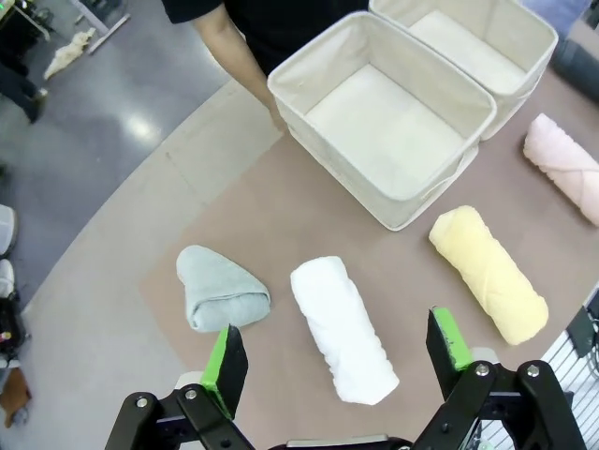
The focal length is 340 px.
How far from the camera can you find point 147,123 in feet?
6.160

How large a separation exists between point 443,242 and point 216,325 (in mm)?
322

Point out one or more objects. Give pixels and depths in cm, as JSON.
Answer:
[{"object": "white roll", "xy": [343, 324], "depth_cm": 44.2}]

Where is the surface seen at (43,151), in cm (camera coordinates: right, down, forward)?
(-207.5, -62.9, 215.8)

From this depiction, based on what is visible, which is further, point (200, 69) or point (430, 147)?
point (200, 69)

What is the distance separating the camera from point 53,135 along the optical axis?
7.102ft

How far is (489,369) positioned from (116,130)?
2.346 metres

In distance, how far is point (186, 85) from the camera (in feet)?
6.117

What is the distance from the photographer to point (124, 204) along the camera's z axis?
5.747 feet

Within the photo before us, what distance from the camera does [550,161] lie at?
435 millimetres

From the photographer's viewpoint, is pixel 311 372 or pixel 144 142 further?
pixel 144 142

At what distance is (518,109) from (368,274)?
421mm

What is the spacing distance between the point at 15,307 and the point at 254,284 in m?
2.484

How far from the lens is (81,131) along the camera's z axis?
2.059 metres

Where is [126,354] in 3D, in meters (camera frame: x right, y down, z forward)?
(-0.905, 0.664, 1.549)

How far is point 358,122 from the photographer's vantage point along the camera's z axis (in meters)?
0.574

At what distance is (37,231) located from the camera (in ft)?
6.430

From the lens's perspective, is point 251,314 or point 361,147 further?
point 361,147
